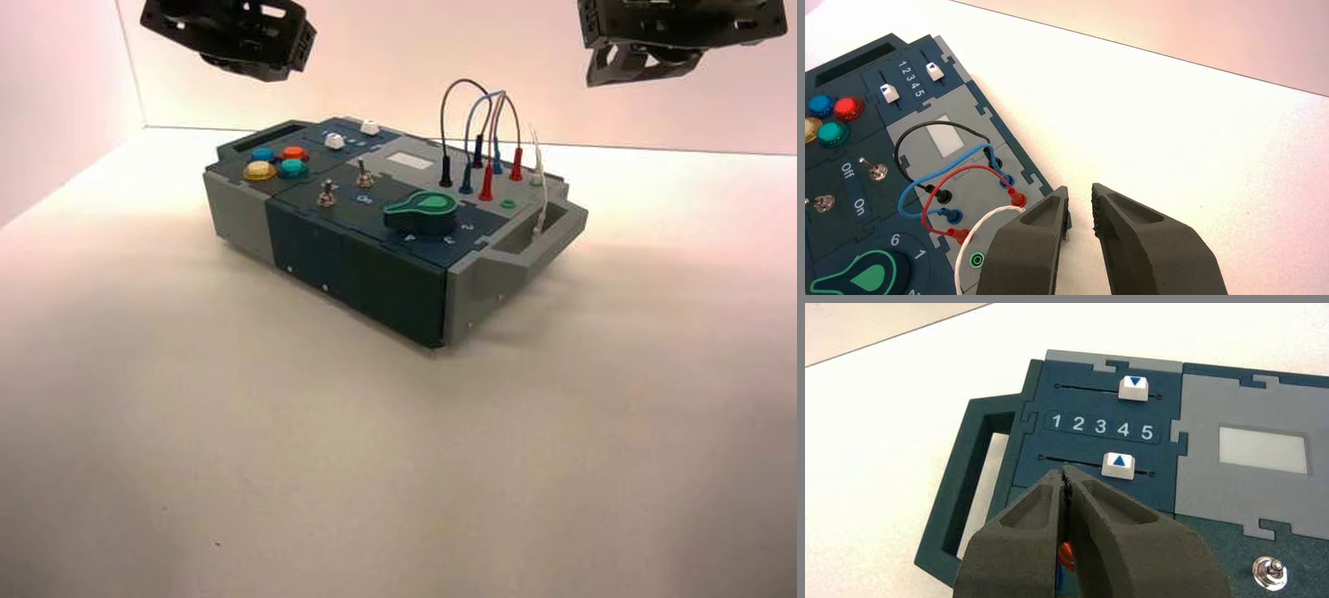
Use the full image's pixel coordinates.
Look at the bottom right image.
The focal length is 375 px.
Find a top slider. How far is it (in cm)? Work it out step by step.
Location: (1134, 388)
Edge pixels: (1119, 387), (1148, 390)
Size in the image = sqrt((1148 - 1119)^2 + (390 - 387)^2) = 29 px
Physical size ≈ 1.9 cm
Distance = focal length * physical size / size in the image = 375 * 1.9 / 29 = 24.6 cm
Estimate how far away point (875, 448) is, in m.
0.365
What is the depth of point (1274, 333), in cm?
36.7
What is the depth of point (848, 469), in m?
0.357
